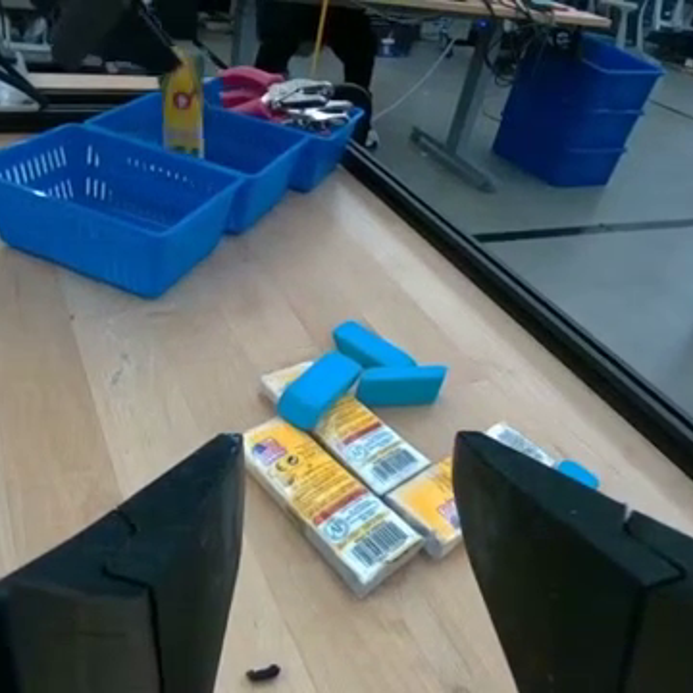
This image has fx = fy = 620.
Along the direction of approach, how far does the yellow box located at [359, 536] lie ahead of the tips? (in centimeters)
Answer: The along-axis distance from the fingertips to the yellow box located at [359, 536] works out to 12.7cm.
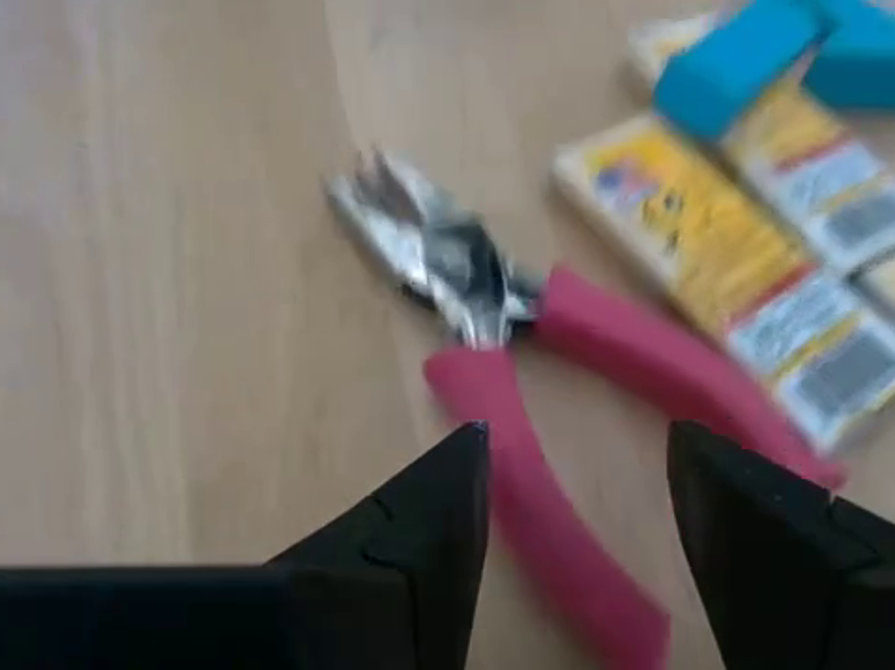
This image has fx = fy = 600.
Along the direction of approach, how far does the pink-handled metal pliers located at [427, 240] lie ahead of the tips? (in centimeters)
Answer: The along-axis distance from the fingertips to the pink-handled metal pliers located at [427, 240] works out to 4.9cm.
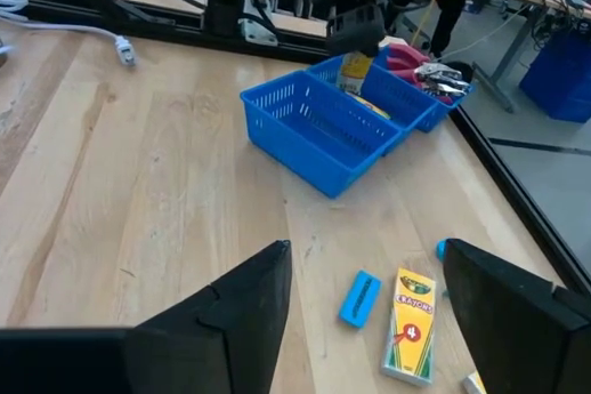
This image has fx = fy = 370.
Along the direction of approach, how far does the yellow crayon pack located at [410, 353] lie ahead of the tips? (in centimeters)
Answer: The along-axis distance from the fingertips to the yellow crayon pack located at [410, 353] works out to 12.5cm.
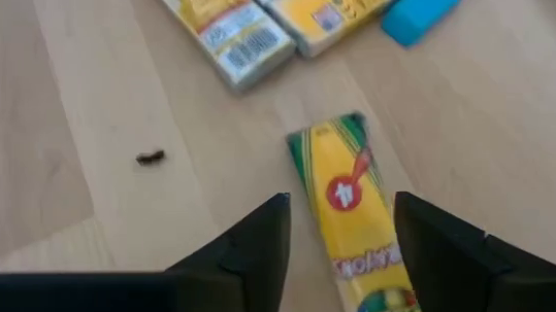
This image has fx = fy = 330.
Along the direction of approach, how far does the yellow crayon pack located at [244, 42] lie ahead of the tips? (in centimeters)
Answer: The along-axis distance from the fingertips to the yellow crayon pack located at [244, 42] works out to 7.4cm.
